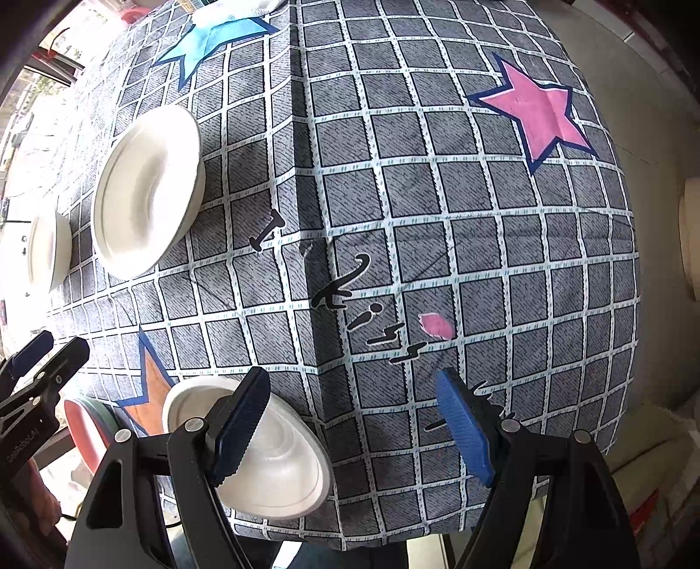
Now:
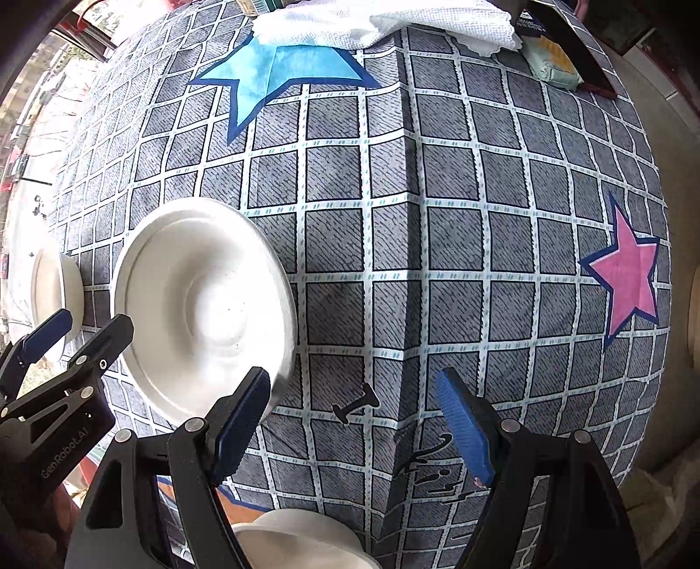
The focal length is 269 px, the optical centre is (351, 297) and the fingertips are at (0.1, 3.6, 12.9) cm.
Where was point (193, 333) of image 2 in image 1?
[149, 218]
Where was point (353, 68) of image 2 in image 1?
[261, 26]
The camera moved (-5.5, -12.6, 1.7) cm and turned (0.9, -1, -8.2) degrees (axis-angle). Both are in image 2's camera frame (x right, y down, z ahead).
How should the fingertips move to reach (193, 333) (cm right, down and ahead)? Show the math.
Match in image 1: (149, 218)
Lens distortion: too large to triangulate
Depth ≈ 16.6 cm
Right of the camera ≈ -11.3 cm
Down from the camera ≈ 2.5 cm
Offset = (right, down, depth) − fingertips = (-11.3, 2.5, 16.6) − (0.1, 3.6, 12.9) = (-11.4, -1.1, 3.7) cm
Between the fingers? no
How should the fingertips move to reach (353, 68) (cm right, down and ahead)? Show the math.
Match in image 1: (261, 26)
Lens distortion: too large to triangulate
Depth ≈ 15.2 cm
Right of the camera ≈ 0.1 cm
Down from the camera ≈ -17.7 cm
Offset = (right, down, depth) − fingertips = (0.1, -17.7, 15.2) − (0.1, 3.6, 12.9) = (0.0, -21.3, 2.3) cm
Between the fingers? no
